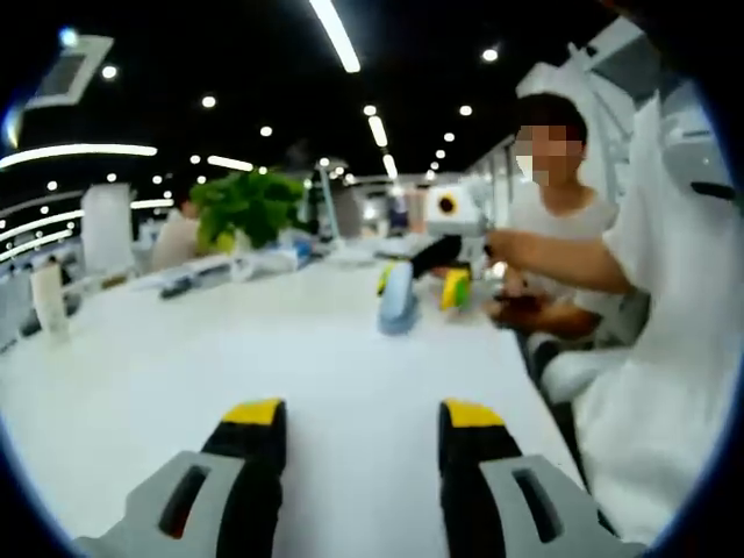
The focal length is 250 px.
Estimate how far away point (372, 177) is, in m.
5.733
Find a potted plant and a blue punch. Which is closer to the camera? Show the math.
Potted plant: pixel (251, 206), depth ≈ 47.2 cm
Blue punch: pixel (399, 305), depth ≈ 20.0 cm
Compare the depths: 20.0 < 47.2
Answer: blue punch
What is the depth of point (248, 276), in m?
0.473
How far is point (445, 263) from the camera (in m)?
0.301
